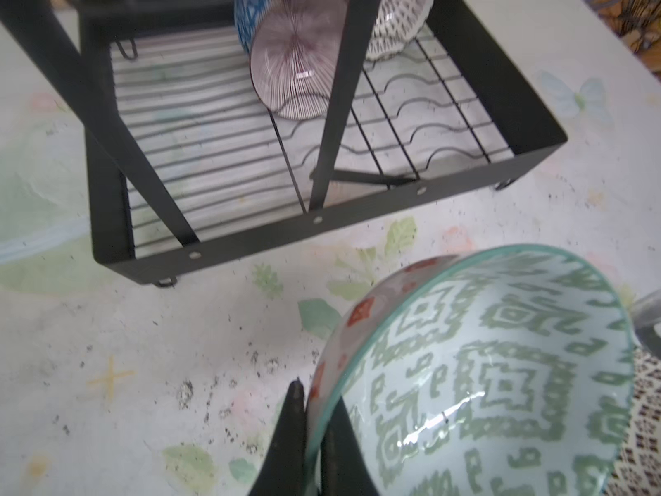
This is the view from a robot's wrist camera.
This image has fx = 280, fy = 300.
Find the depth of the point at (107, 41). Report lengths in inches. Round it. about 11 in
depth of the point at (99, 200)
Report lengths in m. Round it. about 0.20 m
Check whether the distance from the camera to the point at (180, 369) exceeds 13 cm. yes
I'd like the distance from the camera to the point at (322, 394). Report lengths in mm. about 74 mm
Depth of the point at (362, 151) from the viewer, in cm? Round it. about 30 cm
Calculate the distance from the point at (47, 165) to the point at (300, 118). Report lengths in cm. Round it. about 26 cm
